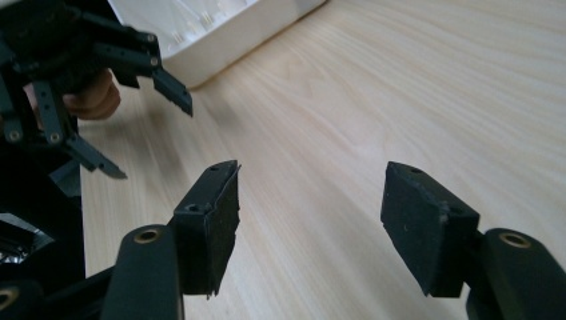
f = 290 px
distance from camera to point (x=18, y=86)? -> 20.0 cm
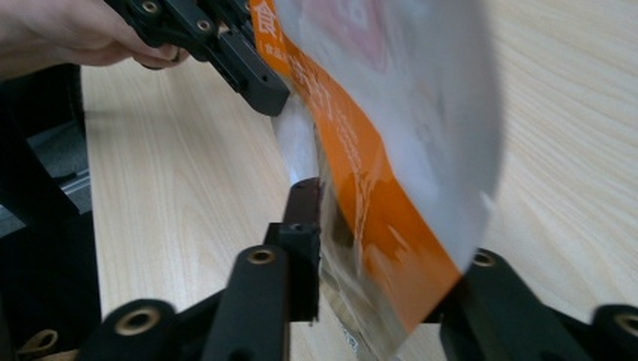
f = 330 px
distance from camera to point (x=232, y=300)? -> 5.8 cm
